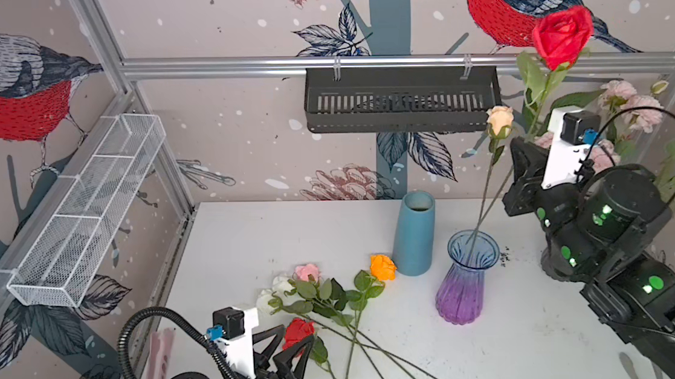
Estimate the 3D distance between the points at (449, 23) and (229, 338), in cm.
78.2
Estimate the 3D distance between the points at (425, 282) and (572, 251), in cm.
59.6
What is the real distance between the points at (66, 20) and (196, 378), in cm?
80.1
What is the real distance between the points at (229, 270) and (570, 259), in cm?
83.3
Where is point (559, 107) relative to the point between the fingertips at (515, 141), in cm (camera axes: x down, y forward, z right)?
-1.4, -10.8, 1.6
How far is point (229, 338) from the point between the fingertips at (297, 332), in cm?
13.3
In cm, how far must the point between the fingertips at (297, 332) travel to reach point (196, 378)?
18.8
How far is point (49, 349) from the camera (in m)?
0.771
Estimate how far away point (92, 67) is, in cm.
91.1
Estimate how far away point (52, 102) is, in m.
0.799
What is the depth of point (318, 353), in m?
0.938
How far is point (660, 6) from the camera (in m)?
0.897
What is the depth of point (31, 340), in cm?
73.1
